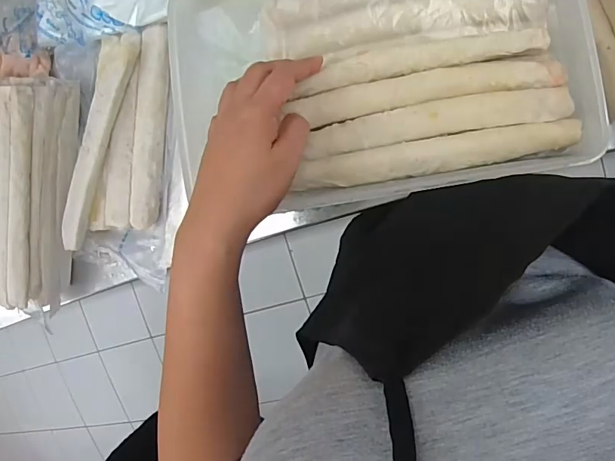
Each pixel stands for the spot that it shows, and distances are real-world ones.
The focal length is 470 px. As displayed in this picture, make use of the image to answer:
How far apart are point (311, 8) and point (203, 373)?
0.27 m

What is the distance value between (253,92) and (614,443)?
26.9cm

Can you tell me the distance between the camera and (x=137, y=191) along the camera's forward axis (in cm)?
42.4

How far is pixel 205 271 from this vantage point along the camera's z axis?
0.866ft

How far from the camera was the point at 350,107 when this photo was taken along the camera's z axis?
0.32 meters

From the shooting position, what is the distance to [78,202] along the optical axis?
41.9 centimetres

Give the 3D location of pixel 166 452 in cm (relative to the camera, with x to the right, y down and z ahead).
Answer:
(-10.6, 14.6, 28.5)

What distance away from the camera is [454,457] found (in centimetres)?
13.3

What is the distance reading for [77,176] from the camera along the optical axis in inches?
16.43

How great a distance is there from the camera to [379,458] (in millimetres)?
143

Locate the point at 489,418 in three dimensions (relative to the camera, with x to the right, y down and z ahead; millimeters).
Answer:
(58, 63, 137)

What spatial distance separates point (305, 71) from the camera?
310 mm

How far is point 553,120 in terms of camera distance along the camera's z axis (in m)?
0.28

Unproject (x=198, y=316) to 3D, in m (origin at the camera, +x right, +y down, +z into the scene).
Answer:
(-0.065, 0.048, 0.265)
